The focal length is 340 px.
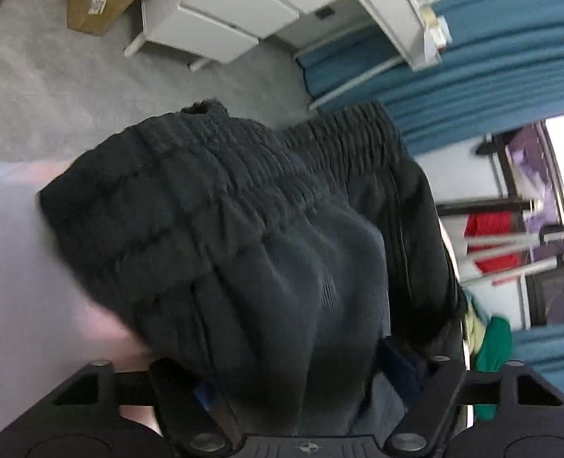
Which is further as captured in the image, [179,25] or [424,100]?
[424,100]

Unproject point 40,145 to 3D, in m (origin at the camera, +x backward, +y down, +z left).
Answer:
(-0.689, -0.225, 0.606)

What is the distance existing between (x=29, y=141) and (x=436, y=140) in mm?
1768

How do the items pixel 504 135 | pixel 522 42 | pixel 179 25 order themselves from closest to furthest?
pixel 179 25 < pixel 522 42 < pixel 504 135

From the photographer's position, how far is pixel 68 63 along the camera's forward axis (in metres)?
0.78

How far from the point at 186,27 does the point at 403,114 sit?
49.85 inches

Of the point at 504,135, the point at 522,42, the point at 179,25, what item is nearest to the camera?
the point at 179,25

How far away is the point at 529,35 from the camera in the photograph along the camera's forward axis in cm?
128.8

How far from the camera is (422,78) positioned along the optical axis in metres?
1.63

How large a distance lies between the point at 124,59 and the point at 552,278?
91.75 inches

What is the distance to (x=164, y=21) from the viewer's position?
2.712 feet

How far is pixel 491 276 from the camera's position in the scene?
112.6cm

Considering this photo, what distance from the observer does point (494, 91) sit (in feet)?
4.82

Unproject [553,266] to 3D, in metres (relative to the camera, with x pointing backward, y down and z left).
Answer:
(-0.999, 0.115, -1.024)

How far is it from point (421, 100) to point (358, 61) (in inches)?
16.90

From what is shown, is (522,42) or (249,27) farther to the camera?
(522,42)

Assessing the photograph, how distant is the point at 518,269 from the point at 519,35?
4.371 feet

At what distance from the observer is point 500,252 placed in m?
1.22

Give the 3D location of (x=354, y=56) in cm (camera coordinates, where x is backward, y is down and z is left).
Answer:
(-178.9, -101.1, -39.8)

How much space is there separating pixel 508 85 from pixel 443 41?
1.356 ft

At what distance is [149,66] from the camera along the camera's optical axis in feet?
3.36

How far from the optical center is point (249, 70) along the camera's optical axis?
1506mm

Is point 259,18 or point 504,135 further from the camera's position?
point 504,135
